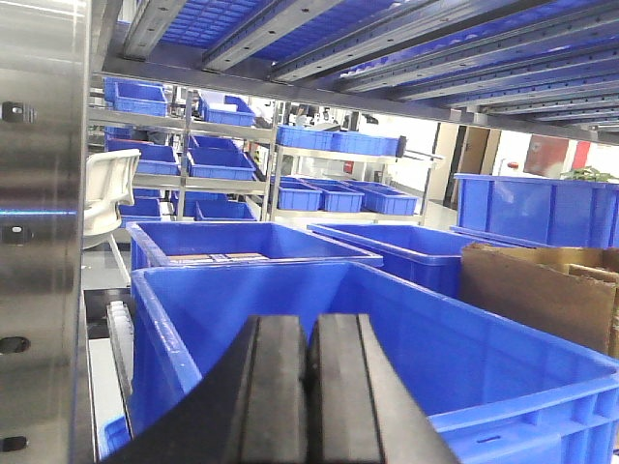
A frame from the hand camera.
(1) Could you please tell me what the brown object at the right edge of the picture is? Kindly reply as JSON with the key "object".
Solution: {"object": "cardboard box"}
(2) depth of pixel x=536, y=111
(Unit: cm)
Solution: 122.3 centimetres
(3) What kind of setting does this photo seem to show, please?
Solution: It looks like an indoor storage or warehouse-style workspace with metal racks.
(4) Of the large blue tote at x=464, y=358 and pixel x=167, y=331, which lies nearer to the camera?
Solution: Pixel x=167, y=331
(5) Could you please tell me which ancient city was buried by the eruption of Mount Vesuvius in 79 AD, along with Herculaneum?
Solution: Pompeii was buried by that eruption.
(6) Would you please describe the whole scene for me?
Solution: Many blue plastic bins fill the view, with a large open one right in front of the dark gripper fingers. More bins sit on metal racks in the background, and a shelf structure runs overhead. A metal post stands on the left, and there is some brown cardboard on the right.
